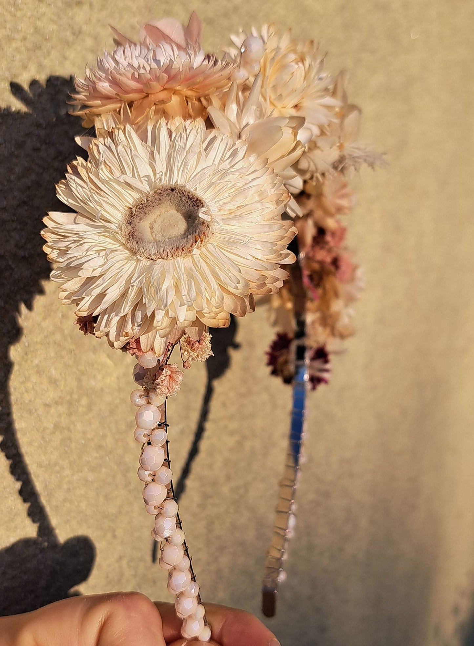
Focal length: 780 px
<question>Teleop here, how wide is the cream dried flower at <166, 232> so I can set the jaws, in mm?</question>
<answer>57</answer>
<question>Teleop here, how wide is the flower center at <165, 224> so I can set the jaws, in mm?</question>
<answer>21</answer>
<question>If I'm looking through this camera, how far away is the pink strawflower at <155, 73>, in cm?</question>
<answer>18.6</answer>
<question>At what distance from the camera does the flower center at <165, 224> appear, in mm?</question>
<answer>187</answer>
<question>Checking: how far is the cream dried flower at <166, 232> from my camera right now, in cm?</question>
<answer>18.7</answer>
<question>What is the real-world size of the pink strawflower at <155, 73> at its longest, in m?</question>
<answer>0.039</answer>
